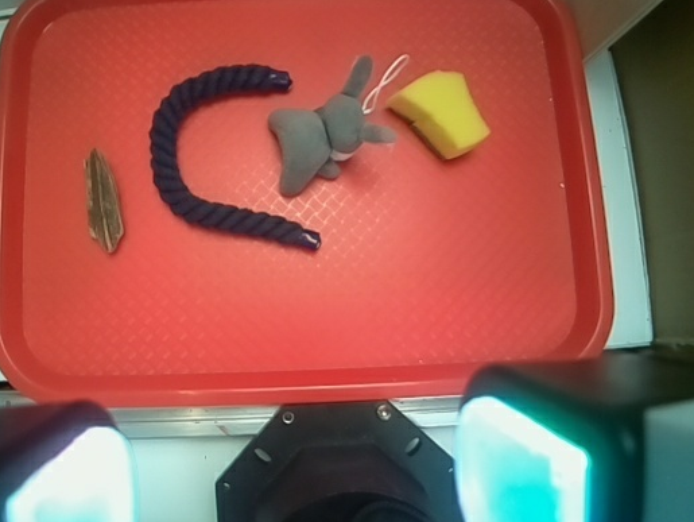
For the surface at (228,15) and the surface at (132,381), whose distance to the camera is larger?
surface at (228,15)
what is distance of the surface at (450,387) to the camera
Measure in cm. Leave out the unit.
27.9
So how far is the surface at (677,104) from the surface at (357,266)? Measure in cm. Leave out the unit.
23.5
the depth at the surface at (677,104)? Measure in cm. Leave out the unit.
29.3
